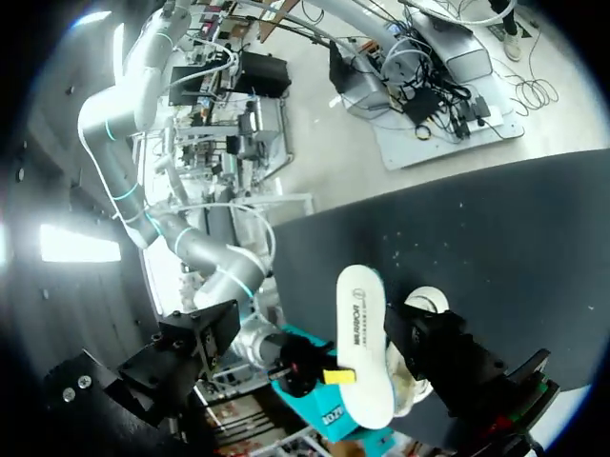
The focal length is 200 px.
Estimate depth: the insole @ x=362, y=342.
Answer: Around 20.1 cm.
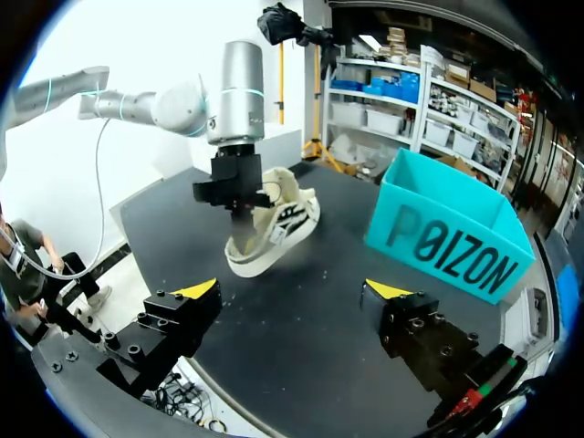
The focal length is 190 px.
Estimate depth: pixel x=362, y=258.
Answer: Around 37.0 cm.
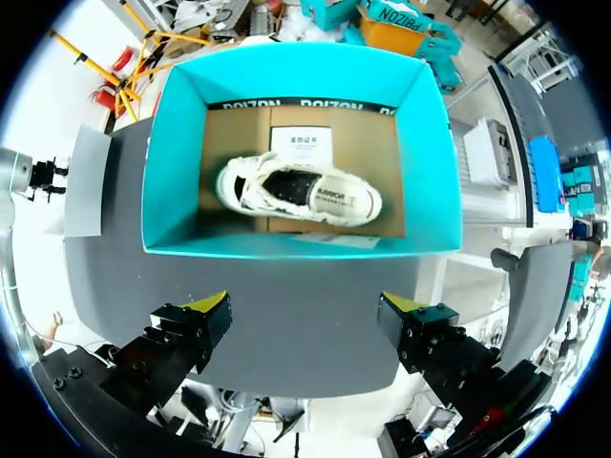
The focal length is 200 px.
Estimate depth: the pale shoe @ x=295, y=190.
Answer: Around 27.2 cm.
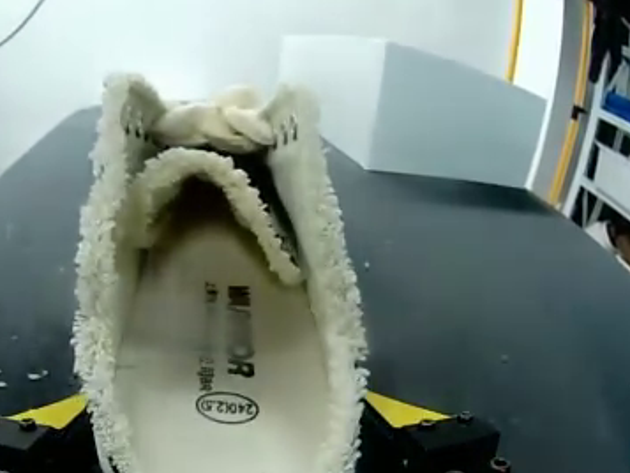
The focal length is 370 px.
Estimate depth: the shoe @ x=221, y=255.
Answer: Around 15.6 cm.
